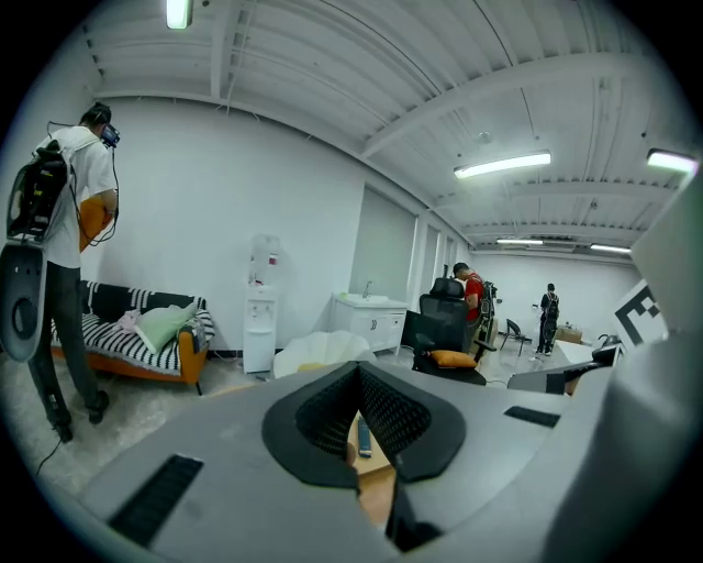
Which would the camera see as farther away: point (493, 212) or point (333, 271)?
Probably point (493, 212).

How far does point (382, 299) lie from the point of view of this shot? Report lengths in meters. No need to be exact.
Depth: 2.4 meters.

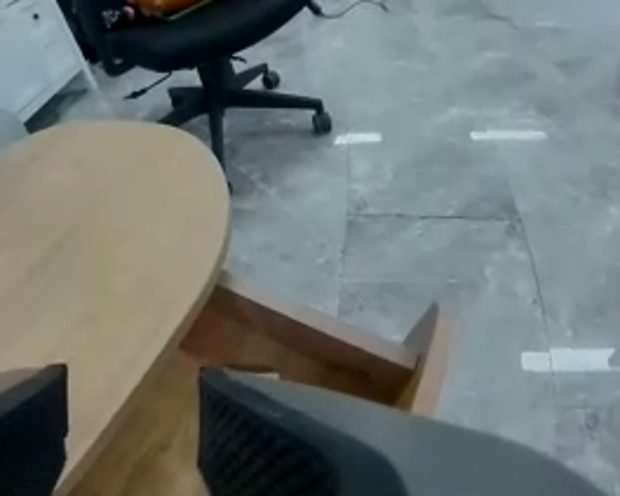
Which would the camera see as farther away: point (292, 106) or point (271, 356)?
Probably point (292, 106).

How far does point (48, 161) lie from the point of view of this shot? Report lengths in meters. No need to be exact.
Depth: 0.4 meters.

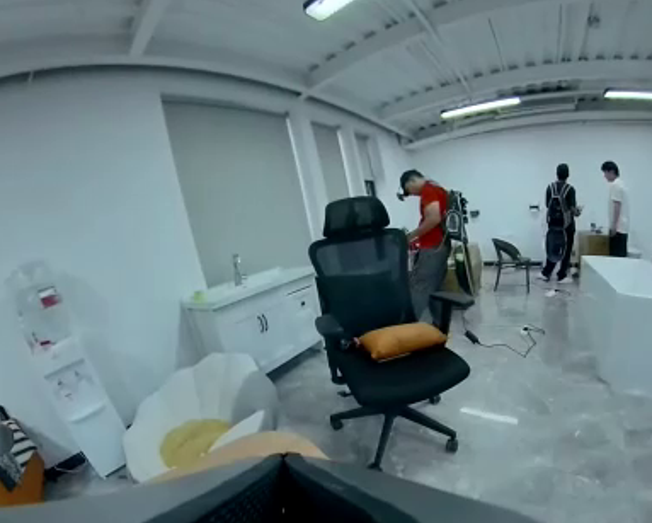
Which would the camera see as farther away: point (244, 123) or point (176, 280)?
Probably point (244, 123).

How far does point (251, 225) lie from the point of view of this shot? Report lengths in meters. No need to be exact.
Depth: 2.4 meters.

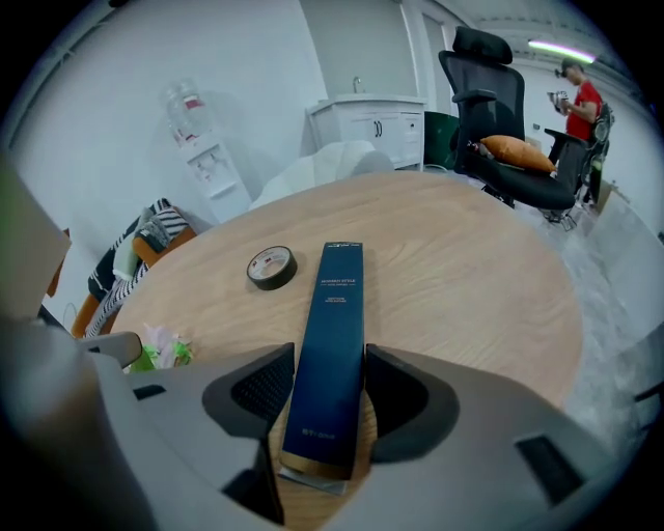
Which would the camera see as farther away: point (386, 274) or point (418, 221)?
Probably point (418, 221).

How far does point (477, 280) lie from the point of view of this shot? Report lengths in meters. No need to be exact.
Depth: 0.1 meters.

